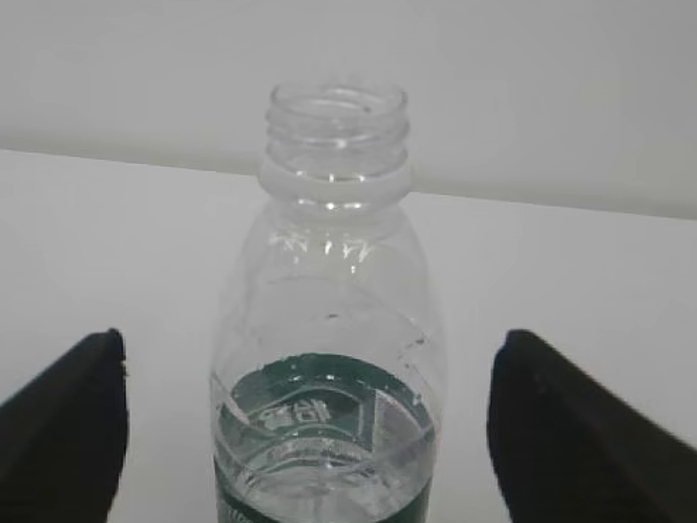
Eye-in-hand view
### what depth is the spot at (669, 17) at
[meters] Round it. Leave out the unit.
0.39

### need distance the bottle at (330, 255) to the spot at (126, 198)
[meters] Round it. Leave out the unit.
0.14

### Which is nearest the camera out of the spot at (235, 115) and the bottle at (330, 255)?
bottle at (330, 255)

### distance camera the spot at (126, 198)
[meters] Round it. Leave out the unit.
0.44

